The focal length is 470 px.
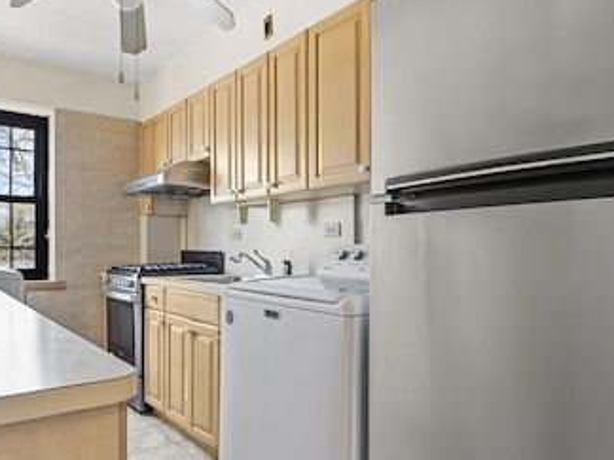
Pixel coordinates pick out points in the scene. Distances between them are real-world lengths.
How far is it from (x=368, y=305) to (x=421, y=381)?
1.06 feet

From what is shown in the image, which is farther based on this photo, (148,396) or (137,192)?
(137,192)

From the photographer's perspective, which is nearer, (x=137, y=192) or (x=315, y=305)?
(x=315, y=305)

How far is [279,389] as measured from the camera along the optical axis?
1.56 metres

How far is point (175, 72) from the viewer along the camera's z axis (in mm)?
3549

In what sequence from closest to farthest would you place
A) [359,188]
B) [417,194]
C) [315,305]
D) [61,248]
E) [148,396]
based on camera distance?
[417,194] → [315,305] → [359,188] → [148,396] → [61,248]

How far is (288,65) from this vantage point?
2.48m

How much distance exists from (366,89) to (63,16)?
77.2 inches

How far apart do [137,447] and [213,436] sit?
0.48 meters

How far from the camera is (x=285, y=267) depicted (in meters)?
2.85

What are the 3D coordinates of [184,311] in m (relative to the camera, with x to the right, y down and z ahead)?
(-0.71, 0.46, 2.60)

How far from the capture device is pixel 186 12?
2.86m

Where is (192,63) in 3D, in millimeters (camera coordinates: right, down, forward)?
(-846, -1191, 3356)

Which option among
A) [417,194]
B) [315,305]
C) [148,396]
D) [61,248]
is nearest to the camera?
[417,194]

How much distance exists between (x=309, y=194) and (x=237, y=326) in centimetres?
103

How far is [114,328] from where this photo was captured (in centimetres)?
335

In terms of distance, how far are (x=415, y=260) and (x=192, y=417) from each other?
73.5 inches

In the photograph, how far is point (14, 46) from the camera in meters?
3.09

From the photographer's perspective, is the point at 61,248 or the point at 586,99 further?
the point at 61,248

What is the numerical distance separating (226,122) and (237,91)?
0.68ft

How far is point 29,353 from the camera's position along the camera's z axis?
0.75m

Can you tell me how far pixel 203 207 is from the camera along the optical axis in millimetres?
3704

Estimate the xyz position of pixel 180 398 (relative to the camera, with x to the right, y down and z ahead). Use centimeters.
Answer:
(-73, 96, 260)
